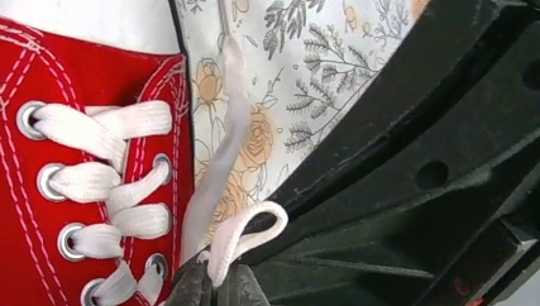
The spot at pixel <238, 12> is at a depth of 267 mm.
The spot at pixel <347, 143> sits 159 mm from the camera.
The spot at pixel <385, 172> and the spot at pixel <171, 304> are 73 mm apart.
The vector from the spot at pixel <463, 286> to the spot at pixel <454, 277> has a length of 4 mm.
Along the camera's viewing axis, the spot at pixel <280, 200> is 159 mm out.
